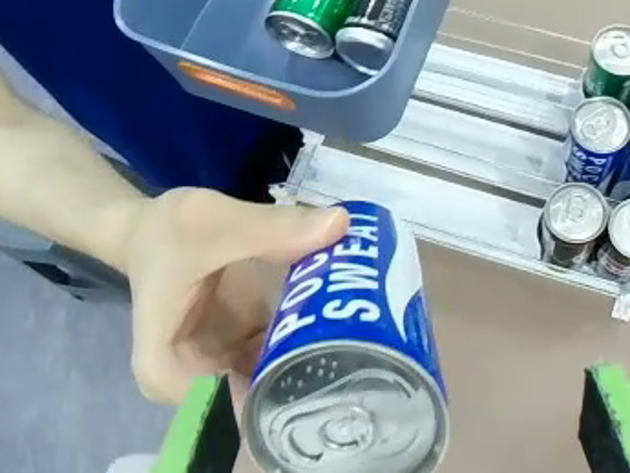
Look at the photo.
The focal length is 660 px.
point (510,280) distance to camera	62.2 cm
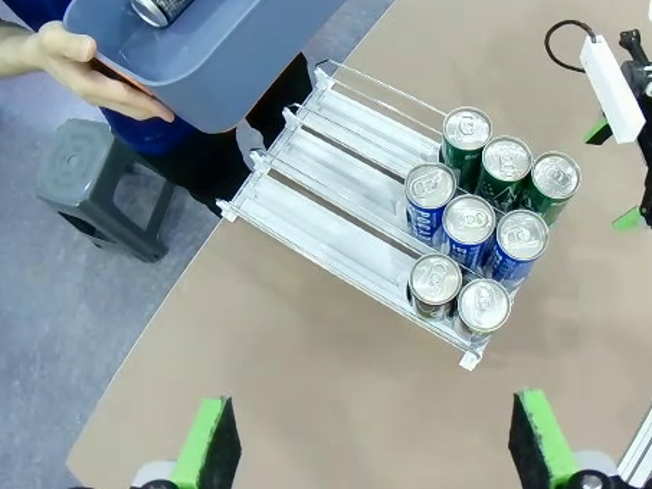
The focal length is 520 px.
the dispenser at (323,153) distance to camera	68.5 cm
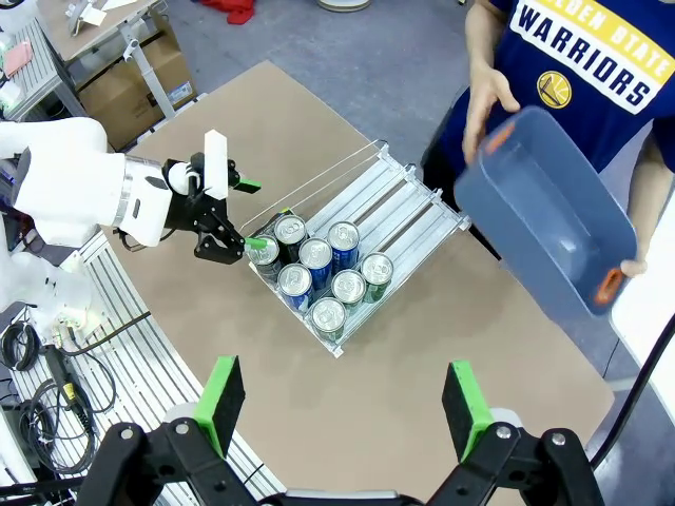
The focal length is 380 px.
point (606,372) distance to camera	151.1 cm
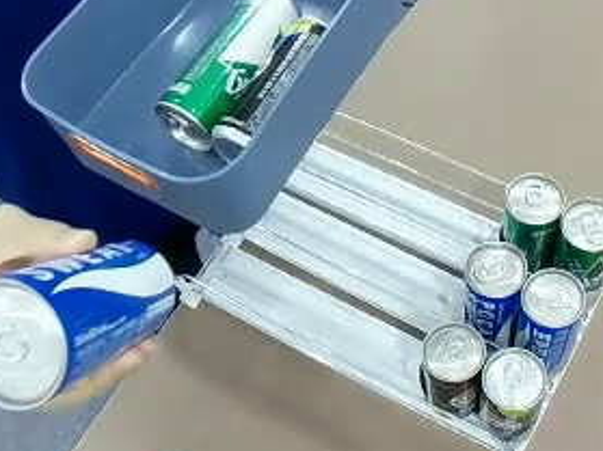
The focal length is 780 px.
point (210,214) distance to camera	52.5 cm
